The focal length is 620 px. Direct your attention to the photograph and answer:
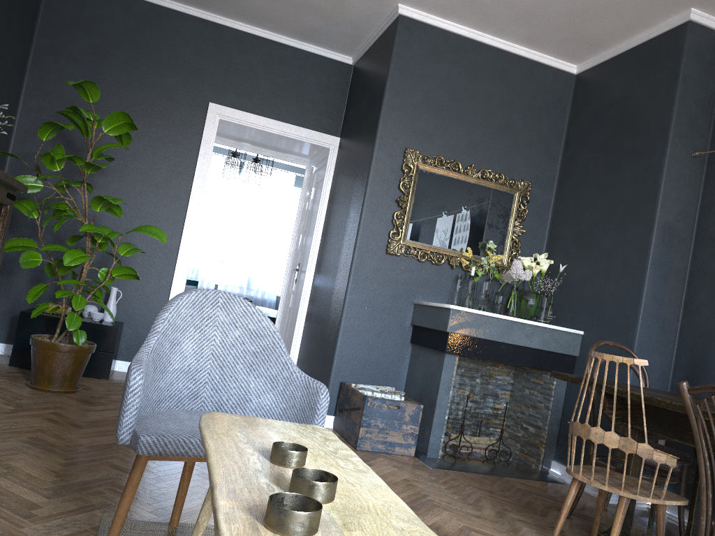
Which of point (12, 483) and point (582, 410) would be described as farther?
point (582, 410)

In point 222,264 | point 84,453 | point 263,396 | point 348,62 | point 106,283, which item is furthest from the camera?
point 222,264

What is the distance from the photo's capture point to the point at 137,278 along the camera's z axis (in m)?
3.87

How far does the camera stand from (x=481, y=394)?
456 centimetres

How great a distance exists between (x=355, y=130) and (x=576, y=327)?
227cm

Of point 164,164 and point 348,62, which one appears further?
point 348,62

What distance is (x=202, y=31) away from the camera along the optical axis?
510 centimetres

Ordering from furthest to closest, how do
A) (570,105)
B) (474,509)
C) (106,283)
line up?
1. (570,105)
2. (106,283)
3. (474,509)

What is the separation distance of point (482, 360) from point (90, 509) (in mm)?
3079

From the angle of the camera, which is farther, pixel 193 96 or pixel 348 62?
pixel 348 62

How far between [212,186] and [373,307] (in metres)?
5.93

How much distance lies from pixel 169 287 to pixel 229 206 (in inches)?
189

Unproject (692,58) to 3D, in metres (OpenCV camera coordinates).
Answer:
(2.05, -1.34, 3.79)

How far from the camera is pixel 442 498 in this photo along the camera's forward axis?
304cm

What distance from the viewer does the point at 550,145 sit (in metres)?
4.77

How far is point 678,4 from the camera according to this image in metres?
3.73

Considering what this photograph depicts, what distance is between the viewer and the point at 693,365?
143 inches

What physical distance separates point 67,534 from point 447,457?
2591mm

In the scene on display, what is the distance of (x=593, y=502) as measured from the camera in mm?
3557

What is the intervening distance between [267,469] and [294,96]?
471 centimetres

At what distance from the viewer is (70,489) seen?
2243 mm

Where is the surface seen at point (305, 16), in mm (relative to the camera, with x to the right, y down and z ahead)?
(-406, -2040, 4829)

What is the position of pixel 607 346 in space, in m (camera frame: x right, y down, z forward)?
(1.57, 0.43, 3.91)
